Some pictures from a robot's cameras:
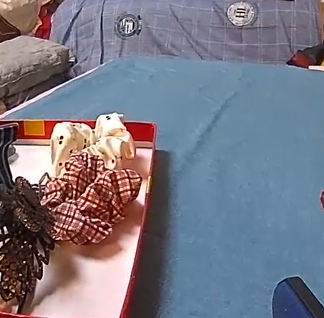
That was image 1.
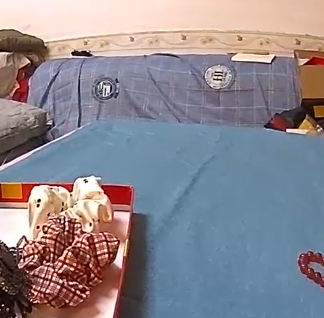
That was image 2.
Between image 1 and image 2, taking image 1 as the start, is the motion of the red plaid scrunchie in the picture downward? Yes
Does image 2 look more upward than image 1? Yes
